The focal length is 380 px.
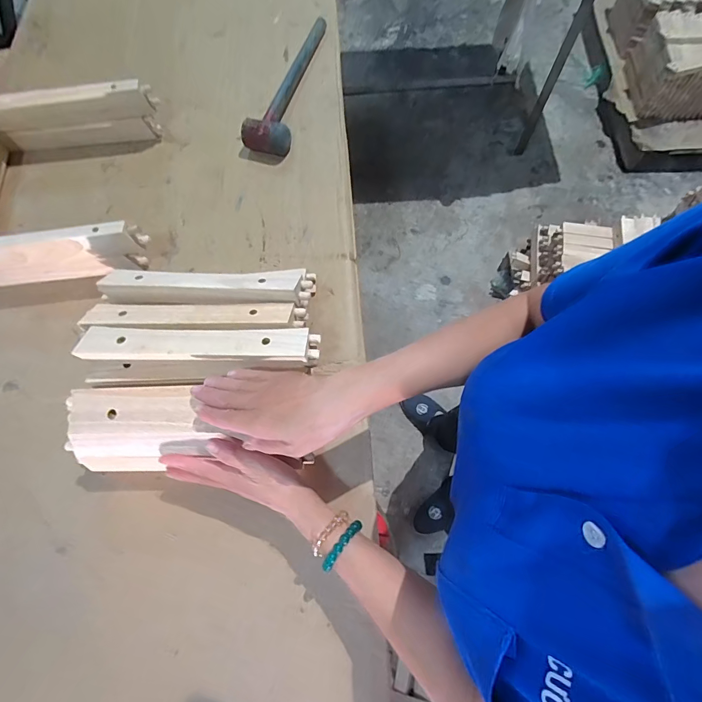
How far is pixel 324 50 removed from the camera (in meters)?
0.683

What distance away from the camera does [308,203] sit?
598mm

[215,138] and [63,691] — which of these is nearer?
[63,691]

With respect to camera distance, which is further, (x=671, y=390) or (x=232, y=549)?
(x=232, y=549)

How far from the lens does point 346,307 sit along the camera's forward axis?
0.539m

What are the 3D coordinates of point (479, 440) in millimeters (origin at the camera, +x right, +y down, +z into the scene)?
(87, 61, 257)

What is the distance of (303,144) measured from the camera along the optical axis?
25.10 inches

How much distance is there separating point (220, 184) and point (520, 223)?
125.3 centimetres

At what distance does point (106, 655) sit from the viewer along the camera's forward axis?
1.350 ft

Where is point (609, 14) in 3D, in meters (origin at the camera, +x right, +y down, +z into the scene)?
(1.168, -1.520, 1.707)

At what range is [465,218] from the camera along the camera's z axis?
1.499m

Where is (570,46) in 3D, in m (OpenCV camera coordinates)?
(0.756, -1.050, 1.301)

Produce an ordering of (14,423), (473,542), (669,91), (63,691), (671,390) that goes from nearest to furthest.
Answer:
(671,390), (473,542), (63,691), (14,423), (669,91)

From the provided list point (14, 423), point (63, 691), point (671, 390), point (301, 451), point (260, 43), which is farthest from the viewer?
point (260, 43)

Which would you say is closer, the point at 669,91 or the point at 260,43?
the point at 260,43

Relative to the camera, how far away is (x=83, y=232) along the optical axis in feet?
1.605

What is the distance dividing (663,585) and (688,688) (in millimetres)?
30

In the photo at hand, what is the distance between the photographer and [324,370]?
19.99 inches

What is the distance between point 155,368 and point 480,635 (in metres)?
0.394

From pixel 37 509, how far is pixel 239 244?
1.426 ft

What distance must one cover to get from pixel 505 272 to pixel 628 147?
824 mm

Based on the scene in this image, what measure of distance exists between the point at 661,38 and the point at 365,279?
1438 millimetres

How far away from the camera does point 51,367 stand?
531mm
